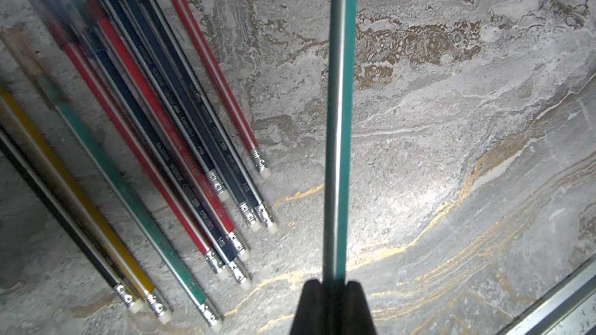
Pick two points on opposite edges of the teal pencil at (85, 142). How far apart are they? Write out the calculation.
True size ≈ 20.3 cm
Edge pixels: (6, 30), (218, 330)
Size in pixels = √((218 - 6)² + (330 - 30)²) = 367 px
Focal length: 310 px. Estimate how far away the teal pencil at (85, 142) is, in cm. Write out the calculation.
Depth = focal length · true size / size in pixels = 310 · 20.3 / 367 = 17.1 cm
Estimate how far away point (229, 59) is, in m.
0.198
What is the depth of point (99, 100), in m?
0.184
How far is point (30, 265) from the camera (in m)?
0.179
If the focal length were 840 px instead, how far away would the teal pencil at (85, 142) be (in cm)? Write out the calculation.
Depth = focal length · true size / size in pixels = 840 · 20.3 / 367 = 46.5 cm
